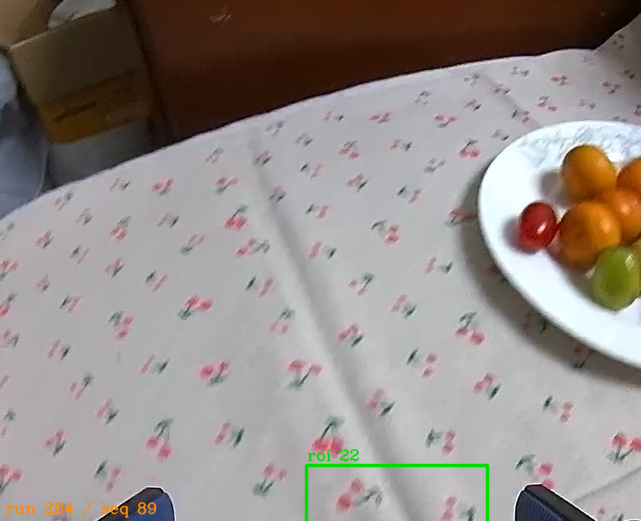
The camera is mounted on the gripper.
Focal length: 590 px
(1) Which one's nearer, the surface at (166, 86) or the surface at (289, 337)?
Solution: The surface at (289, 337)
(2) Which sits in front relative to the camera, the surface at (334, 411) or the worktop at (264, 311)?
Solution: The surface at (334, 411)
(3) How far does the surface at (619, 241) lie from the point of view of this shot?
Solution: About 0.277 metres
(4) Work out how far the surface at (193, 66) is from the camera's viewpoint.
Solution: About 0.446 metres
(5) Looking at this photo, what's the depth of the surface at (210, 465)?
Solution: About 0.243 metres
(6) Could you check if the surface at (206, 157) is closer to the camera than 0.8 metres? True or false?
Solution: True
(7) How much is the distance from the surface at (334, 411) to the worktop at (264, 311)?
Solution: About 0.071 metres
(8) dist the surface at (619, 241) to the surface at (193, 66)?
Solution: About 0.335 metres
